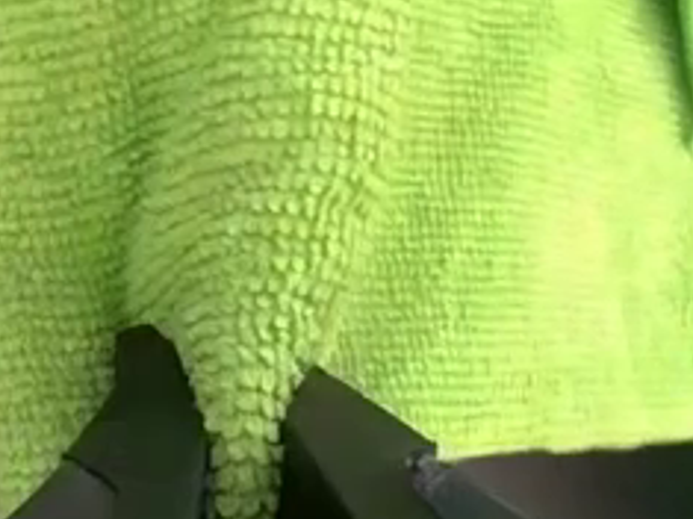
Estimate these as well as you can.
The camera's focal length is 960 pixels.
Q1. Distance of the surface at [644, 467] relative to the surface at [63, 137]?
[A] 5.3 in
[B] 17.7 in
[C] 11.8 in
[D] 7.9 in
A1. [A]

Q2. need distance the surface at [151, 437] to the surface at [402, 148]
[A] 2.9 in
[B] 1.4 in
[C] 0.6 in
[D] 6.1 in
A2. [A]

Q3. From where this photo was taken, how far away is the surface at [63, 137]?
[A] 5.4 in
[B] 2.4 in
[C] 8.1 in
[D] 3.6 in
A3. [D]

Q4. Quick one: the surface at [402, 148] or the surface at [644, 467], which is farther out from the camera?
[A] the surface at [402, 148]
[B] the surface at [644, 467]
A4. [B]

Q5. If you stretched a string from the surface at [234, 184] straight to the surface at [688, 470], how long would it be?
[A] 16.2 in
[B] 5.4 in
[C] 9.4 in
[D] 27.9 in
A5. [B]

Q6. I'm trying to figure out if the surface at [305, 154] or the surface at [688, 470] is closer to the camera. Which?
[A] the surface at [305, 154]
[B] the surface at [688, 470]
A6. [A]

